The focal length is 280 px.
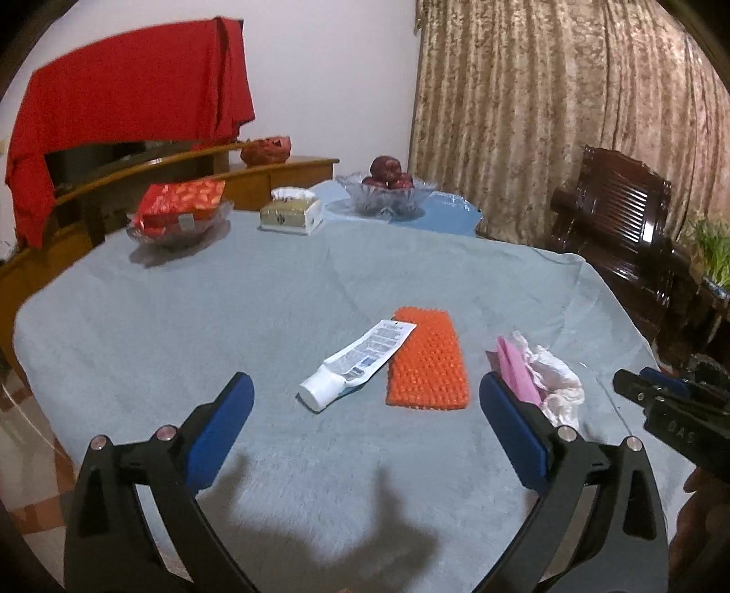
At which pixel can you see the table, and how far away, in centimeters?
[228, 292], 36.7 centimeters

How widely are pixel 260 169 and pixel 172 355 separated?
45.26 inches

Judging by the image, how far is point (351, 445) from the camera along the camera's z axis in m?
0.196

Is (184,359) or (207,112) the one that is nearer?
(184,359)

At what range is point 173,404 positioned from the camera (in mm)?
203

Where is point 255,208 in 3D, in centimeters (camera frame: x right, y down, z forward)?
(-53.4, -43.4, 121.4)

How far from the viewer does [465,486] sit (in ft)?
0.538

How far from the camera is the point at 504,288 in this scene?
408mm

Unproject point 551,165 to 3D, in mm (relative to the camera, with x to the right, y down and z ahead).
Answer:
(1405, -1028, 1627)

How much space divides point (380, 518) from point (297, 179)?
1.437m

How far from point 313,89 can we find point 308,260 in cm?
174.6

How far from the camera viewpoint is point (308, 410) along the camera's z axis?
0.726 feet

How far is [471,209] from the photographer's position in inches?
40.43

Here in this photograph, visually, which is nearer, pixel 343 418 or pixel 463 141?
pixel 343 418

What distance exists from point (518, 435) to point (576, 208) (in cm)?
145.0

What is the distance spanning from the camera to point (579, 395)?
19.4cm

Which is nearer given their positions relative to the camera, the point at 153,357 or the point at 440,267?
the point at 153,357

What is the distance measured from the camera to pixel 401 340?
0.280 meters
